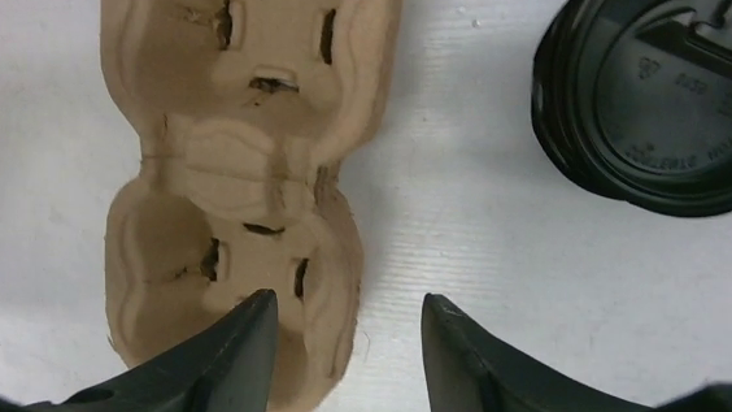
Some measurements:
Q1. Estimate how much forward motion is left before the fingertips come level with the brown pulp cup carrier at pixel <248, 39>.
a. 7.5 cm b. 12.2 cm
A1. b

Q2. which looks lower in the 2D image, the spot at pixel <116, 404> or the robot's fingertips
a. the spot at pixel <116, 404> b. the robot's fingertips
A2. a

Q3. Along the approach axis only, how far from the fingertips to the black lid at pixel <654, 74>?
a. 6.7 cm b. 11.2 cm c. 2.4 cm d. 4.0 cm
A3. a

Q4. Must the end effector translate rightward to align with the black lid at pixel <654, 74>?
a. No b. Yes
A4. b

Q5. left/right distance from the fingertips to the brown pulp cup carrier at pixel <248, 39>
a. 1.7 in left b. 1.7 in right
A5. a

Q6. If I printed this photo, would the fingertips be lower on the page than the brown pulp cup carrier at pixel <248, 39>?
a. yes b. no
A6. a

